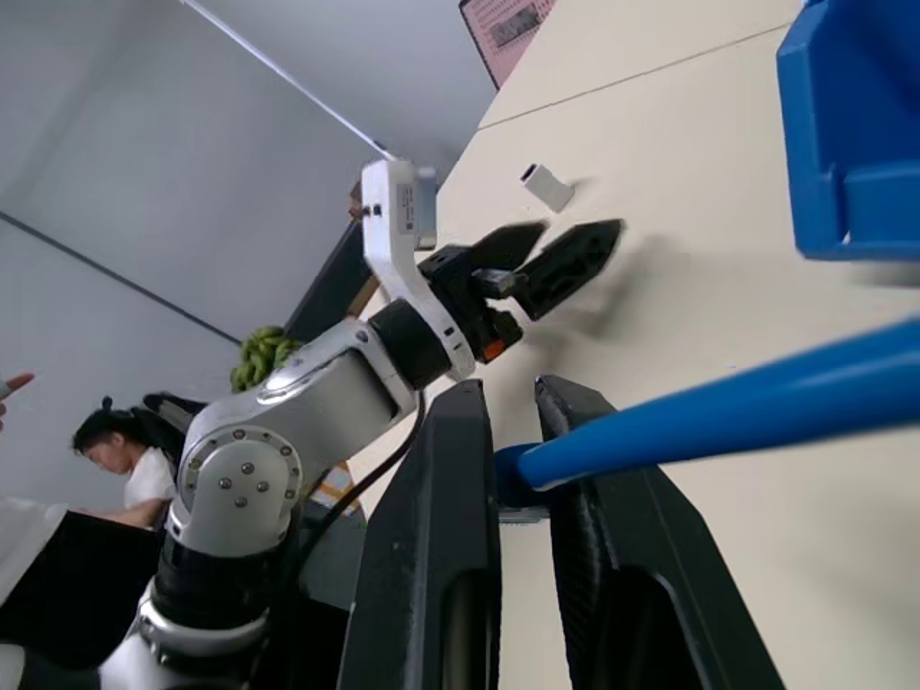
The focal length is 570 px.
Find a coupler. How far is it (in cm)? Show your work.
Location: (548, 186)
Edge pixels: (525, 169), (567, 203)
Span in pixels = sqrt((567 - 525)^2 + (203 - 169)^2) = 54 px
Real span ≈ 3.7 cm
Distance from the camera = focal length * real span / span in pixels = 570 * 3.7 / 54 = 39.1 cm
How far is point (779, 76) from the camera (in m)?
0.15
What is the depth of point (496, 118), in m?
0.64
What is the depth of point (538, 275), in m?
0.29
